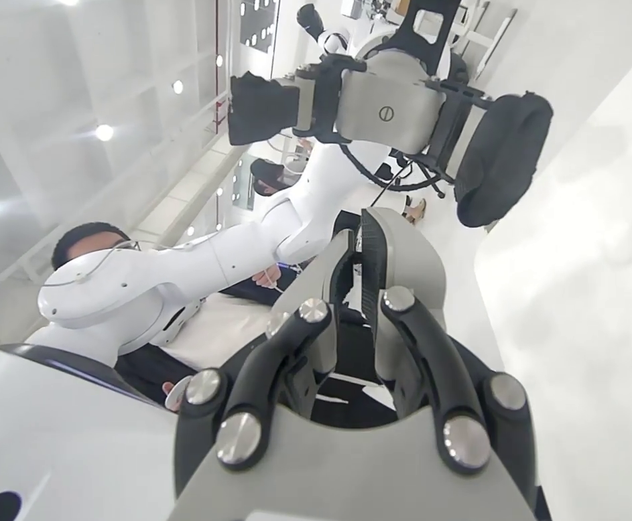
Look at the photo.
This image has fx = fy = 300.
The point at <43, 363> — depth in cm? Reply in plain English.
Its depth is about 35.9 cm.

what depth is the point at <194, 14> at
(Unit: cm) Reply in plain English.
Approximately 508.7 cm.

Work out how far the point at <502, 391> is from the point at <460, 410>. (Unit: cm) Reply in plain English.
Just about 1.3 cm.

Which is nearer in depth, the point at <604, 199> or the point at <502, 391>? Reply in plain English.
The nearer one is the point at <502, 391>.

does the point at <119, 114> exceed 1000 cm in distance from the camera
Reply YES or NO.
NO.

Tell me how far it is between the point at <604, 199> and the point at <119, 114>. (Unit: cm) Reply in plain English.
They're about 580.1 cm apart.

